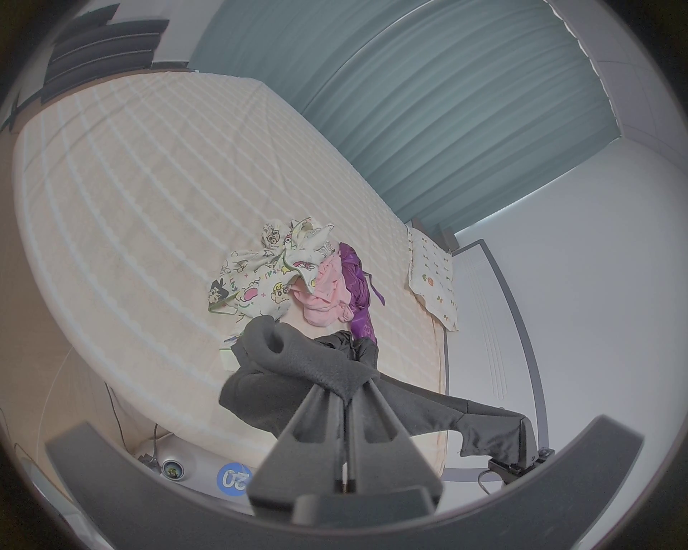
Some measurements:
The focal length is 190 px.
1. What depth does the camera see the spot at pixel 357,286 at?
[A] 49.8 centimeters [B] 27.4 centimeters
A
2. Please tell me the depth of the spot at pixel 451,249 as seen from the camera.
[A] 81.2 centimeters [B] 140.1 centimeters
B
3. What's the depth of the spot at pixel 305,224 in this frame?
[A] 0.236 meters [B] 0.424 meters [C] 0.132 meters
B
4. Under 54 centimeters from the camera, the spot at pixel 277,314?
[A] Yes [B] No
A
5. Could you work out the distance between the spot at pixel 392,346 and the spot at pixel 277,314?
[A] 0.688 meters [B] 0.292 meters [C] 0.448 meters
C
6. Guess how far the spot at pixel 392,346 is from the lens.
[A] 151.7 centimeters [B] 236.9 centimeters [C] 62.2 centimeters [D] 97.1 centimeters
C
